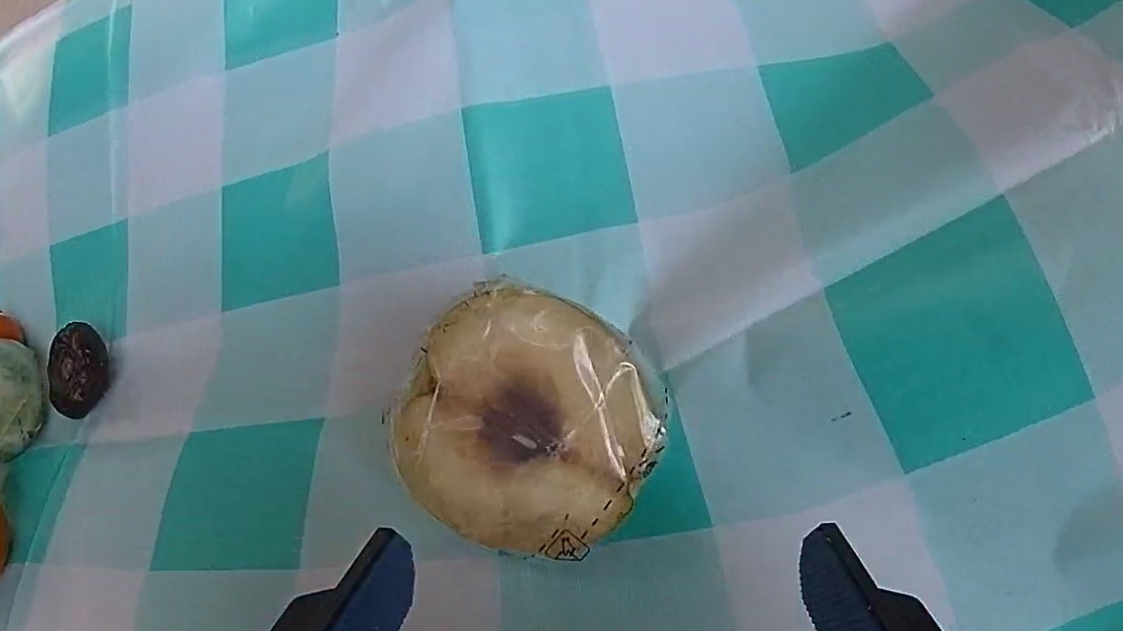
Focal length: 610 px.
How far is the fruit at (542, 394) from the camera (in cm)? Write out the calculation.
True size ≈ 6.1 cm
Opposite edges: (476, 541), (582, 308)
Size in the image = √((582 - 476)² + (541 - 308)²) = 256 px
Depth = focal length · true size / size in the image = 610 · 6.1 / 256 = 14.5 cm
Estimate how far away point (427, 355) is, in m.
0.136
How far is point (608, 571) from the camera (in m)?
0.149
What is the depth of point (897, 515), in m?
0.147
